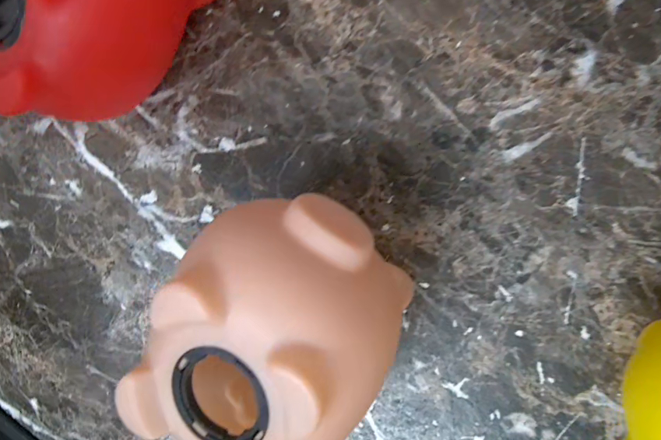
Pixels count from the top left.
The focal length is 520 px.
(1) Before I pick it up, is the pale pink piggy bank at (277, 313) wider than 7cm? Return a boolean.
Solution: True
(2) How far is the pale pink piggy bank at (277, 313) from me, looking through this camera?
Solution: About 18.7cm.
